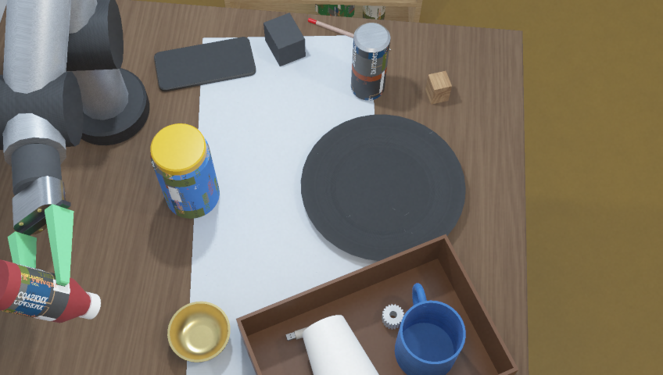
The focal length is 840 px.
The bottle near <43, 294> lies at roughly 0.90 metres from the camera.
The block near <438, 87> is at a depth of 1.27 metres.
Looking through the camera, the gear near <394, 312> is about 1.13 metres away.
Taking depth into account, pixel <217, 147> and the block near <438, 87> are 0.35 metres apart.
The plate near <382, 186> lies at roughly 1.23 metres from the camera.
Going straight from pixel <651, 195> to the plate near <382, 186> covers 1.29 metres.
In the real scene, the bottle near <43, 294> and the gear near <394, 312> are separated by 0.46 metres, point to point.
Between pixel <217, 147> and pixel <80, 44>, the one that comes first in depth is pixel <80, 44>.
